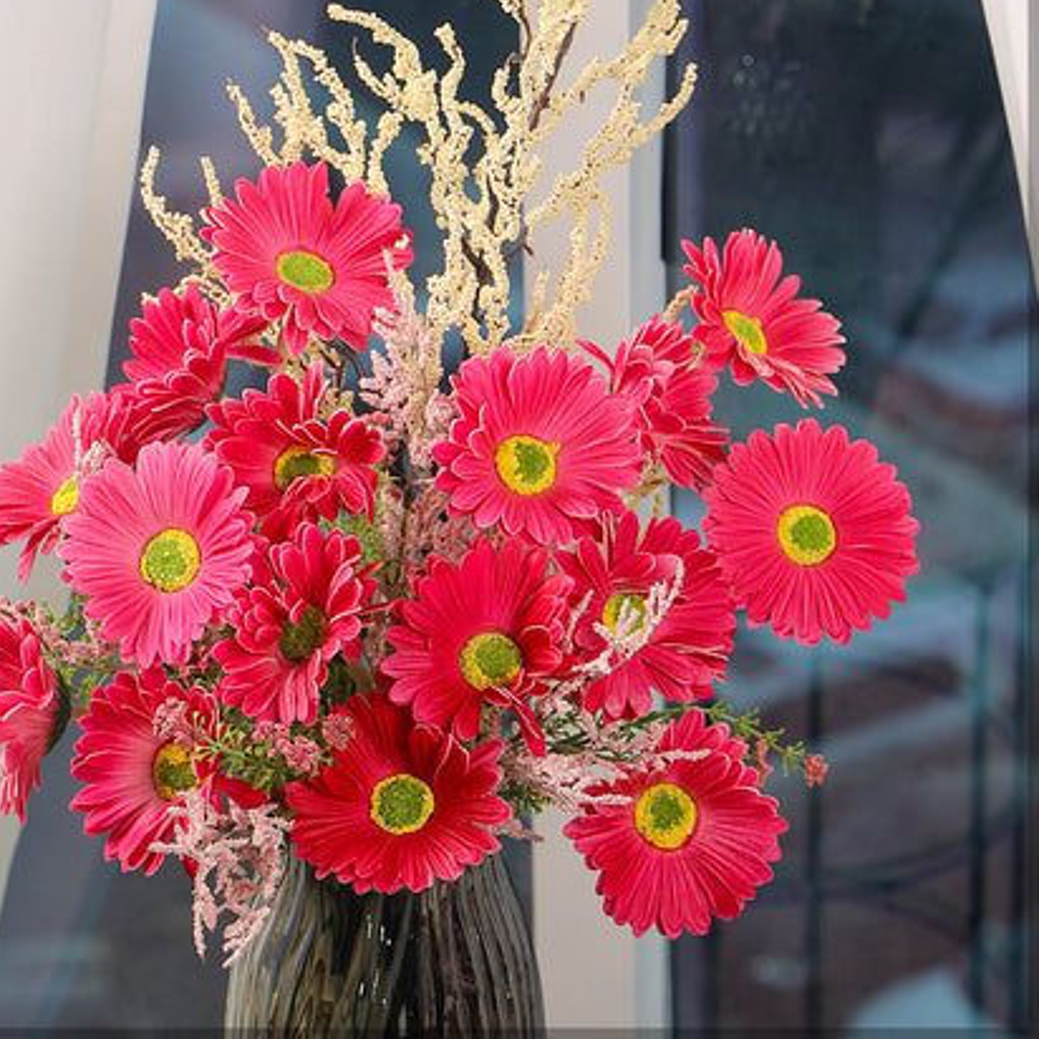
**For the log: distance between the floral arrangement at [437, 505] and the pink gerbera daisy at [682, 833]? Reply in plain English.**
Around 18.8 centimeters.

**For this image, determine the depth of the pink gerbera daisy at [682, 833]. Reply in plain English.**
Roughly 84.0 centimeters from the viewpoint.

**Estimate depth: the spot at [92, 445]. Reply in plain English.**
Roughly 83.6 centimeters from the viewpoint.

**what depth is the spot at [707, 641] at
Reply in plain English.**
Roughly 81.7 centimeters from the viewpoint.

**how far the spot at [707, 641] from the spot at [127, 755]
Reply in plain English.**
That's roughly 26.2 centimeters.

